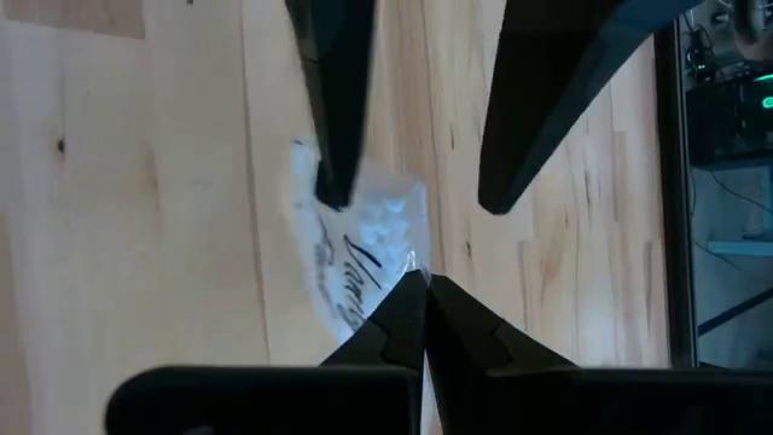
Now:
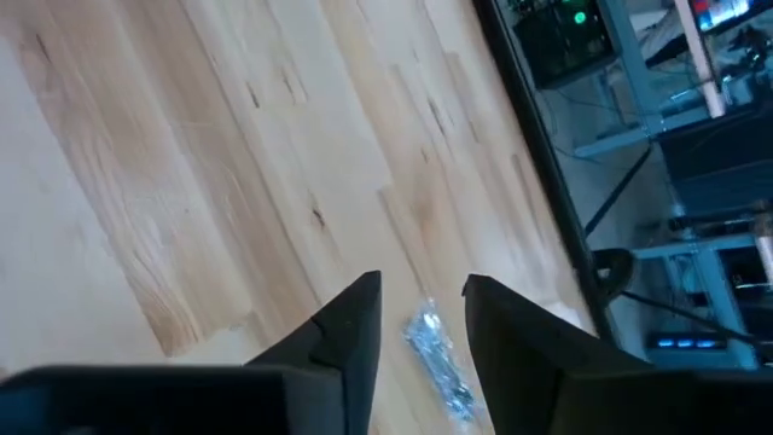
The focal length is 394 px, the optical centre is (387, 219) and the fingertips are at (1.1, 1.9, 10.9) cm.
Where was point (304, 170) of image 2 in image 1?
[470, 204]
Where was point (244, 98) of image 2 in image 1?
[445, 138]
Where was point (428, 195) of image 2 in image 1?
[558, 256]
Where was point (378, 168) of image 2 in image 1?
[526, 222]
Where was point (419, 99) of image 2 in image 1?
[577, 169]
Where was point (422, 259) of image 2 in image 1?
[535, 307]
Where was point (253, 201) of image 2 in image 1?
[428, 221]
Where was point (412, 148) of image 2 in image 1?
[558, 211]
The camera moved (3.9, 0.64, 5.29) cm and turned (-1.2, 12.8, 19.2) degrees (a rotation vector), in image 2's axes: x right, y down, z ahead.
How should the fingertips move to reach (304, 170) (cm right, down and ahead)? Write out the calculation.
In image 1: (470, 204)
Lens distortion: small
With the camera's turn undone = (470, 204) rotated by (1.2, -12.8, -19.2) degrees = (372, 185)
Disparity in x = 372 - 304 = 68 px
Pixels from centre = 372 - 387 = -15 px
Depth = (focal length * move right - pixels from centre * move ahead) / disparity = (394 * 3.9 - (-15) * 5.29) / 68 = (1536.6 - (-79.35)) / 68 = 1615.95 / 68 = 23.8 cm
Right of the camera = (x - centre x) * depth / focal length = (304 - 387) * 23.8 / 394 = -5.0 cm
Down from the camera = (y - centre y) * depth / focal length = (170 - 219) * 23.8 / 394 = -3.0 cm
From the fingertips = (right, down, depth) - fingertips = (-5.0, -3.0, 23.8) - (1.1, 1.9, 10.9) = (-6.1, -4.9, 12.9) cm
Would closing now pinch that exact spot? no
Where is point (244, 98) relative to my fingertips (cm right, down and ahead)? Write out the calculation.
In image 1: (445, 138)
Lens distortion: small
With the camera's turn undone = (445, 138) rotated by (1.2, -12.8, -19.2) degrees = (327, 130)
Disparity in x = 327 - 244 = 83 px
Pixels from centre = 327 - 387 = -60 px
Depth = (focal length * move right - pixels from centre * move ahead) / disparity = (394 * 3.9 - (-60) * 5.29) / 83 = (1536.6 - (-317.4)) / 83 = 1854 / 83 = 22.3 cm
Right of the camera = (x - centre x) * depth / focal length = (244 - 387) * 22.3 / 394 = -8.1 cm
Down from the camera = (y - centre y) * depth / focal length = (98 - 219) * 22.3 / 394 = -6.8 cm
From the fingertips = (right, down, depth) - fingertips = (-8.1, -6.8, 22.3) - (1.1, 1.9, 10.9) = (-9.2, -8.7, 11.4) cm
Would closing now pinch that exact spot? no
